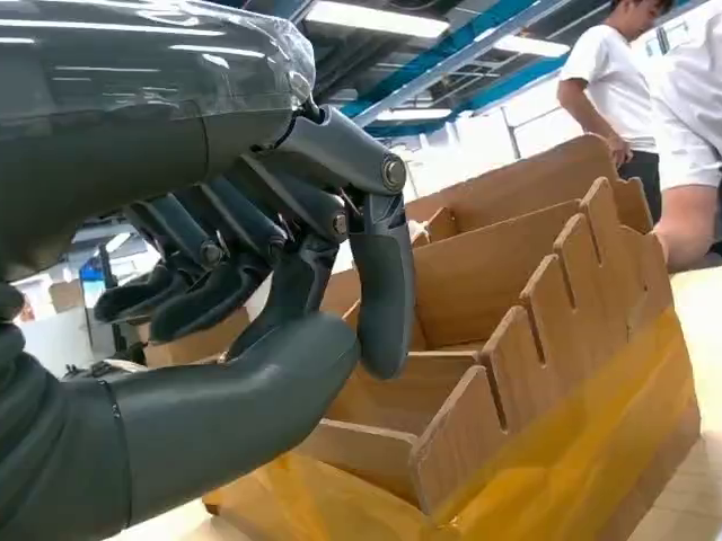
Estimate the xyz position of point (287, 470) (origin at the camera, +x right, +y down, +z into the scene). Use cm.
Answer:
(-2.8, 7.5, 18.1)

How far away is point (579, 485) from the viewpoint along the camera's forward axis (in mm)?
147

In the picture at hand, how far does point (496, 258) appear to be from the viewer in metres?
0.209

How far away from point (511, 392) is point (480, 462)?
0.070ft

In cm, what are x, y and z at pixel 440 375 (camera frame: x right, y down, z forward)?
(2.4, 3.1, 14.3)

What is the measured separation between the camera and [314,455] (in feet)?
0.527

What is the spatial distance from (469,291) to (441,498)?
12.1 centimetres

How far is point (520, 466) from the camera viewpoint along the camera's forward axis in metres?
0.131

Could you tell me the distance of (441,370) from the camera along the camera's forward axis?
0.464ft

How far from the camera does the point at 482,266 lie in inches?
8.44

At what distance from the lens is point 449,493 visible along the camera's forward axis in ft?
0.378

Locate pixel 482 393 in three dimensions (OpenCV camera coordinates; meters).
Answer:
(0.032, 0.032, 0.126)

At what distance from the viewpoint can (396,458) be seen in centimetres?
12.2

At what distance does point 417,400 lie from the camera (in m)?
0.153
